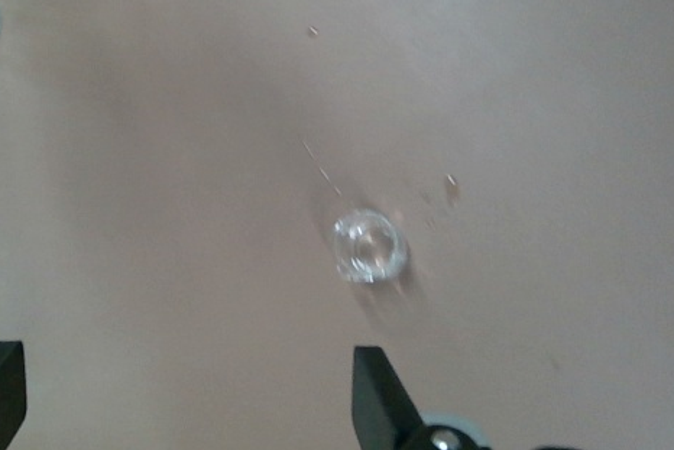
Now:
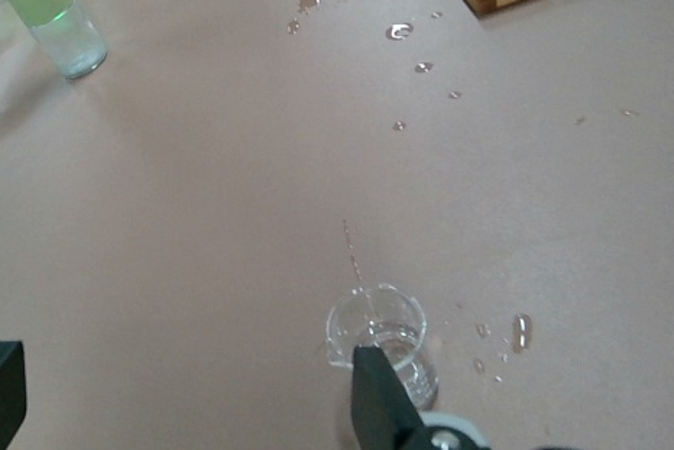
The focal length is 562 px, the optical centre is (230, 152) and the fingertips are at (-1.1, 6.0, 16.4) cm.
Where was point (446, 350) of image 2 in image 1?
[406, 220]
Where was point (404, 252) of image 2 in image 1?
[354, 150]
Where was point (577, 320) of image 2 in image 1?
[484, 169]
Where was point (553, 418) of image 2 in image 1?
[484, 245]
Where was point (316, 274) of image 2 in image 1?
[297, 187]
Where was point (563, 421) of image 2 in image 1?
[493, 245]
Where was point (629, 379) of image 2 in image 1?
[524, 203]
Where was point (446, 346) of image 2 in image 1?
[406, 217]
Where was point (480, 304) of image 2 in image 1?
[419, 176]
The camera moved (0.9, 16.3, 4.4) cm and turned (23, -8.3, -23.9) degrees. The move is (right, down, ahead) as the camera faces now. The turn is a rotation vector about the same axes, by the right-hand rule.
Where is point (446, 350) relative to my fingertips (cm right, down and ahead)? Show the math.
Same point in image 1: (406, 220)
Lens distortion: small
Without the rotation = (406, 220) rotated by (-23, 8.3, 23.9) degrees = (432, 589)
Disparity in y = 589 - 350 = 239 px
Pixels from centre = 589 - 152 = 437 px
Depth = (focal length · move down - pixels from centre · move ahead) / disparity = (562 · 16.3 - 437 · 4.4) / 239 = (9160.6 - 1922.8) / 239 = 7237.8 / 239 = 30.3 cm
Right of the camera = (x - centre x) · depth / focal length = (446 - 230) · 30.3 / 562 = 11.6 cm
Down from the camera = (y - centre y) · depth / focal length = (350 - 152) · 30.3 / 562 = 10.7 cm
Offset = (right, down, depth) - fingertips = (11.6, 10.7, 30.3) - (-1.1, 6.0, 16.4) = (12.7, 4.7, 13.9) cm
Between the fingers? no
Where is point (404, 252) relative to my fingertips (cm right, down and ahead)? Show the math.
Same point in image 1: (354, 150)
Lens distortion: small
Without the rotation = (354, 150) rotated by (-23, 8.3, 23.9) degrees = (397, 467)
Disparity in y = 467 - 252 = 215 px
Pixels from centre = 467 - 152 = 315 px
Depth = (focal length · move down - pixels from centre · move ahead) / disparity = (562 · 16.3 - 315 · 4.4) / 215 = (9160.6 - 1386) / 215 = 7774.6 / 215 = 36.2 cm
Right of the camera = (x - centre x) · depth / focal length = (404 - 230) · 36.2 / 562 = 11.2 cm
Down from the camera = (y - centre y) · depth / focal length = (252 - 152) · 36.2 / 562 = 6.4 cm
Offset = (right, down, depth) - fingertips = (11.2, 6.4, 36.2) - (-1.1, 6.0, 16.4) = (12.3, 0.4, 19.8) cm
Between the fingers? no
